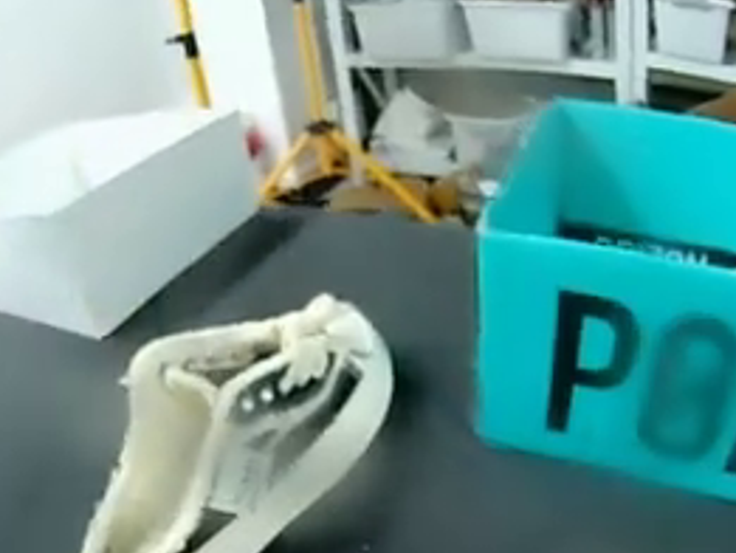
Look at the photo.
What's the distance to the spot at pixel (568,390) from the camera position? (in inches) 13.0 in.
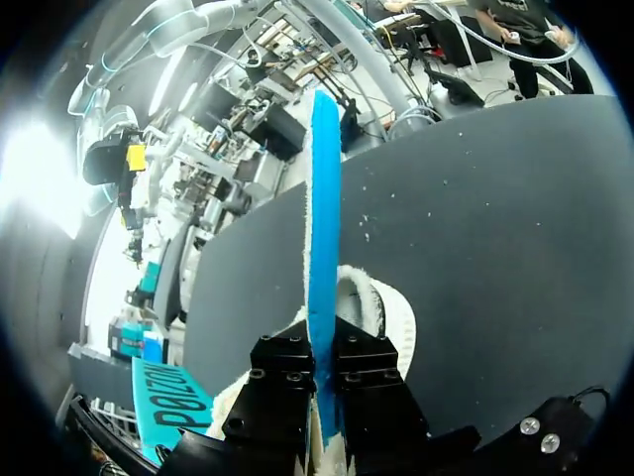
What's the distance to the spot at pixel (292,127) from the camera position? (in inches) 77.9 in.
